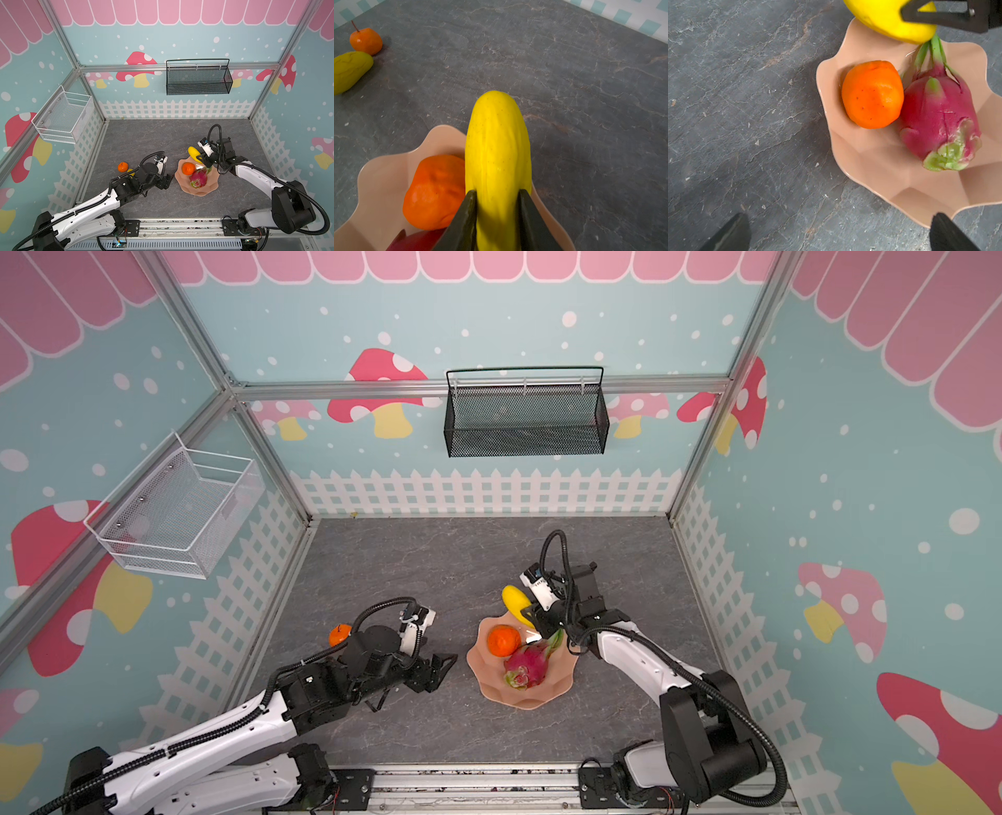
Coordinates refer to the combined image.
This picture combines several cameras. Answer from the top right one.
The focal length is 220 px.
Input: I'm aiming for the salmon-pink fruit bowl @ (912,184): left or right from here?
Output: Right
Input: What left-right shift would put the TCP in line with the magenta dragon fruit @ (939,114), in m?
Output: 0.107m to the right
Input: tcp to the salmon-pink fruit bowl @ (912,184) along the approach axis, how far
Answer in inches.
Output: 5.0in
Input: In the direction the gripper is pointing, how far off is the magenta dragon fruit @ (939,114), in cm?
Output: 13.6cm
